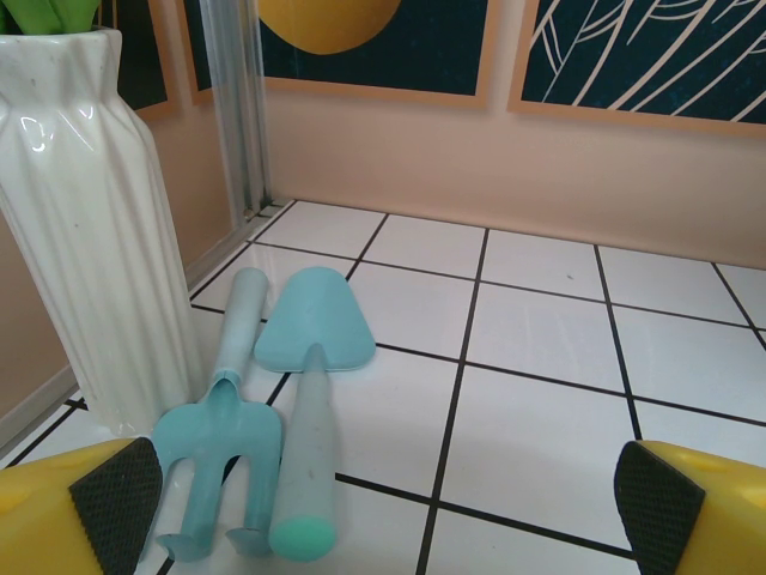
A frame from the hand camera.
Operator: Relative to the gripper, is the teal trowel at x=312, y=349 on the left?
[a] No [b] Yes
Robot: b
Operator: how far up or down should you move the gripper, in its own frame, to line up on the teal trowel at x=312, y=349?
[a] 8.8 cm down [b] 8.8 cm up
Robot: a
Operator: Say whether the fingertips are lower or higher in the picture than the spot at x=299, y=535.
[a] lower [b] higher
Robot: b
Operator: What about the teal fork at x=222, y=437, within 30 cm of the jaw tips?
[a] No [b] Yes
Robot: b
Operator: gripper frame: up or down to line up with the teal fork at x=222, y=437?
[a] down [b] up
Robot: a
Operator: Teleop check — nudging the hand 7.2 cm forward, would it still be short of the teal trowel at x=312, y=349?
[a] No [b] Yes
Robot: b
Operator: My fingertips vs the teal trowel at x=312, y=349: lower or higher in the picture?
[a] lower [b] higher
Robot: a
